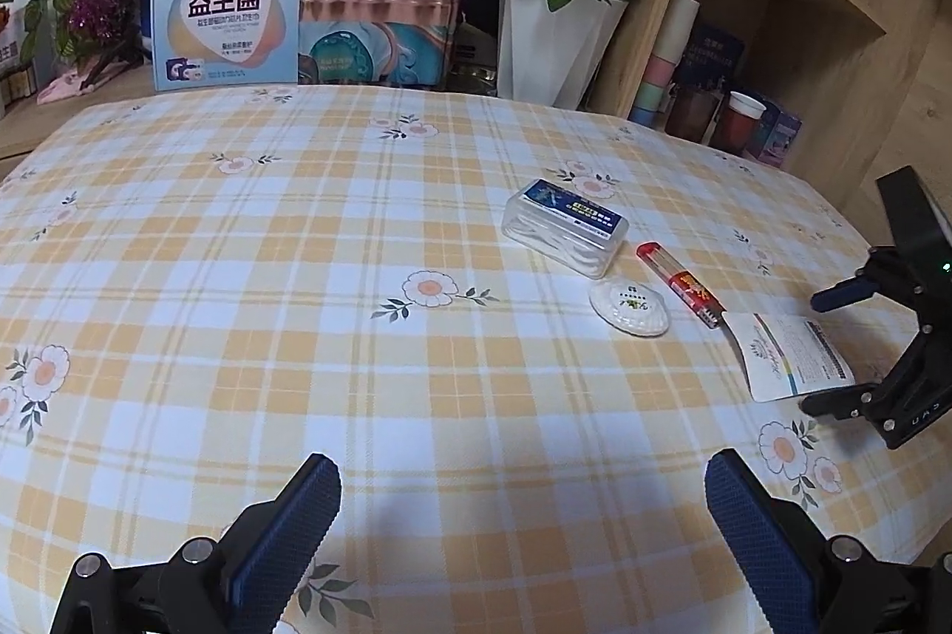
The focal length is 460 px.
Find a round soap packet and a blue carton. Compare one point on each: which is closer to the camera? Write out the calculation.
Round soap packet: pixel (627, 304), depth ~ 26.4 cm
Blue carton: pixel (225, 11), depth ~ 42.1 cm
Comparison: 26.4 < 42.1
Closer to the camera: round soap packet
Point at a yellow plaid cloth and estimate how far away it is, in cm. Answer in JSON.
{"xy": [212, 288], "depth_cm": 21.5}
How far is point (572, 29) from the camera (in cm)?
48.6
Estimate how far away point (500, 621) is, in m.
0.14
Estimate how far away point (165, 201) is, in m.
0.26
